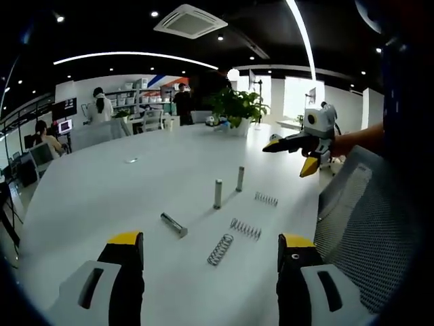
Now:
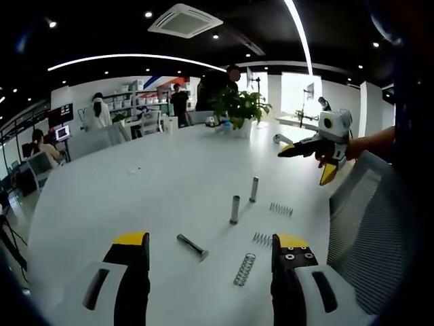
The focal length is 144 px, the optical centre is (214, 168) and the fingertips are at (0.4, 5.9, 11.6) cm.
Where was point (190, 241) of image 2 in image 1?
[172, 219]
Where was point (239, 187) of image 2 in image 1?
[227, 178]
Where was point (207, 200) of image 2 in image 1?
[195, 187]
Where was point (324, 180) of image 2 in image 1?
[304, 172]
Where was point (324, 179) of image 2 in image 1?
[304, 171]
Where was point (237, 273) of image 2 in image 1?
[212, 252]
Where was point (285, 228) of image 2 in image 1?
[268, 217]
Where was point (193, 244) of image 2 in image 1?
[175, 222]
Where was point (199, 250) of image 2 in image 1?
[179, 228]
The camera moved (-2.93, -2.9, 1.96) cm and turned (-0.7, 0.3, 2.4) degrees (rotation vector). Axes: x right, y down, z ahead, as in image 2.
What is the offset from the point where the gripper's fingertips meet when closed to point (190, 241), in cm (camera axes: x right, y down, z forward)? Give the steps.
Match in image 1: (172, 219)
Lens distortion: too large to triangulate
Depth by eye ≈ 20.3 cm
Right of the camera ≈ -3.9 cm
Down from the camera ≈ 11.4 cm
From the fingertips = (right, down, depth) − fingertips = (-3.9, 11.4, 20.3) − (0.4, 5.9, 11.6) = (-4.3, 5.5, 8.7) cm
Between the fingers? no
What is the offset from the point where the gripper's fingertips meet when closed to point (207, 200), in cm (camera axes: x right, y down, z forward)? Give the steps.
Match in image 1: (195, 187)
Lens distortion: small
With the camera's turn undone = (195, 187) rotated by (0.7, -0.3, -2.4) degrees = (195, 186)
Disparity in y = 186 − 200 = -14 px
Pixels from centre = 186 − 168 = 18 px
Depth = (focal length × move down − pixels from centre × move ahead) ÷ disparity = (144 × (-2.9) − 18 × 1.96) ÷ (-14) = (-417.6 − 35.28) ÷ (-14) = -452.88 ÷ (-14) = 32.3 cm
Right of the camera = (x − centre x) × depth ÷ focal length = (207 − 214) × 32.3 ÷ 144 = -1.6 cm
Down from the camera = (y − centre y) × depth ÷ focal length = (200 − 168) × 32.3 ÷ 144 = 7.2 cm
From the fingertips = (right, down, depth) − fingertips = (-1.6, 7.2, 32.3) − (0.4, 5.9, 11.6) = (-2.0, 1.3, 20.7) cm
Between the fingers? no
